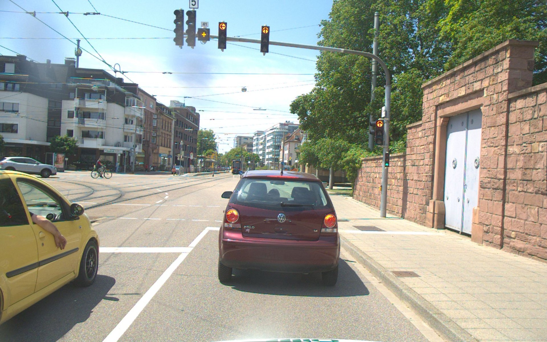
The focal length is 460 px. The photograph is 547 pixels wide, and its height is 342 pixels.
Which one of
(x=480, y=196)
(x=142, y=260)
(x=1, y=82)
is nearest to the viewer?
(x=142, y=260)

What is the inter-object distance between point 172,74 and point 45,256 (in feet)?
59.9

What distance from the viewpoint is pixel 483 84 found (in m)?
9.96

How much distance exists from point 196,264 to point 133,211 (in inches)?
336

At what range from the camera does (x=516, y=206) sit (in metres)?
8.54

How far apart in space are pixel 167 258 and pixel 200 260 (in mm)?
579

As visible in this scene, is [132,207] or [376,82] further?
[376,82]

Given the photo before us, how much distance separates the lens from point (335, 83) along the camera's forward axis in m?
24.7

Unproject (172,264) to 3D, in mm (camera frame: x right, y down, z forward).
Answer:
(-1588, 1390, 6938)

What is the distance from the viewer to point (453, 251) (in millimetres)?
8515

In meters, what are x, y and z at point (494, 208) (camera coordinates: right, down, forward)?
(4.35, 0.77, 9.25)

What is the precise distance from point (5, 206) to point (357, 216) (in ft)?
41.6

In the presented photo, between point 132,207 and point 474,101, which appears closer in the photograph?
point 474,101

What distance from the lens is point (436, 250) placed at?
858cm

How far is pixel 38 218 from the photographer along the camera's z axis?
14.6ft

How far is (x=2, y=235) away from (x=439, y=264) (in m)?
5.87

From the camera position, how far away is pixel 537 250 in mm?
7789

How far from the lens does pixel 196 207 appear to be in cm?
1721

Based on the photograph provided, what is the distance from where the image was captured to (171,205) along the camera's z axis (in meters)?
17.7

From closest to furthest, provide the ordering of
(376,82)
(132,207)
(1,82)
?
(132,207) → (376,82) → (1,82)

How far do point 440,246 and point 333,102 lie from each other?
21706mm

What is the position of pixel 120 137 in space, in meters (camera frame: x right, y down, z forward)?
(-25.43, -4.77, 74.04)

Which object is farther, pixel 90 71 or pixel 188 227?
pixel 90 71
